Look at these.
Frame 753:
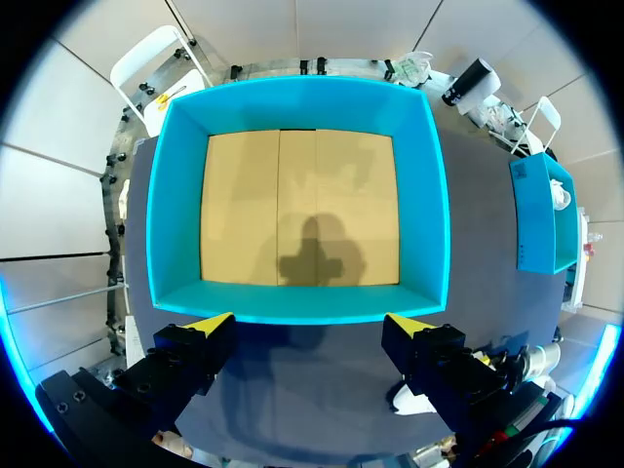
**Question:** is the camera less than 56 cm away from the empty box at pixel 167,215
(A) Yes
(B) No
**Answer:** A

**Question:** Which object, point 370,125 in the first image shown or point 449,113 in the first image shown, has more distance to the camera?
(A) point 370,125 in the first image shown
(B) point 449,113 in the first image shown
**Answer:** B

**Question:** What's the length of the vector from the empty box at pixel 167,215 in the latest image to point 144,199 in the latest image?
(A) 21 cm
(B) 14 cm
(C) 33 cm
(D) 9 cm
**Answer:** A

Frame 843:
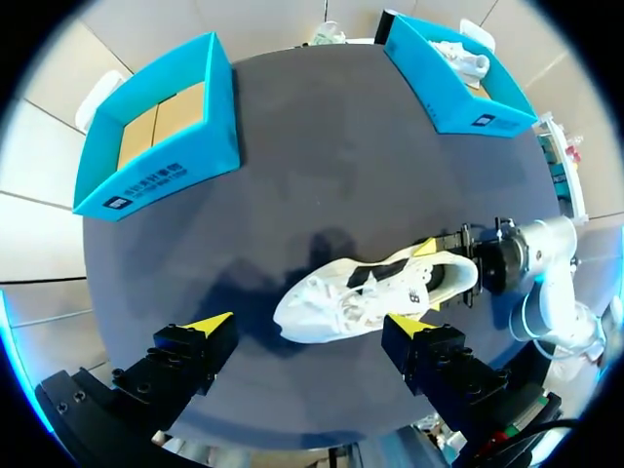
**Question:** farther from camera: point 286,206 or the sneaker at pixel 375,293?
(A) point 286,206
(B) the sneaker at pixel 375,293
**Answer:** A

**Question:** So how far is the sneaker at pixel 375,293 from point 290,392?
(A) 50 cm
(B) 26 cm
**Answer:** B

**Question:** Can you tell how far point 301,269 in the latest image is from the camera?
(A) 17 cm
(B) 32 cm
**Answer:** B

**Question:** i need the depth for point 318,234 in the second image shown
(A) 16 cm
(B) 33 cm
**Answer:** B

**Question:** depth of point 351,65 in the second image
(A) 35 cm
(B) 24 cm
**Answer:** A

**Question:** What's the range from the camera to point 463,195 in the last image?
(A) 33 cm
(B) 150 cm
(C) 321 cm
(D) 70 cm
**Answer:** A

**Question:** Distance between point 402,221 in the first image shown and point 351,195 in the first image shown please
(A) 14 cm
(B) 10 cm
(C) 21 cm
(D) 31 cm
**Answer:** B

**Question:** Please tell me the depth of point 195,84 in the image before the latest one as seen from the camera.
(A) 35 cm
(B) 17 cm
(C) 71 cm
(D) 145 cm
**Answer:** C

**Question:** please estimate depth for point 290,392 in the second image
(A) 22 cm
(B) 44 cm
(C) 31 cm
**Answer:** C

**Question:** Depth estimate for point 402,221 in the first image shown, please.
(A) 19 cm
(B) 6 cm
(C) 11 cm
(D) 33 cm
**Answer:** D

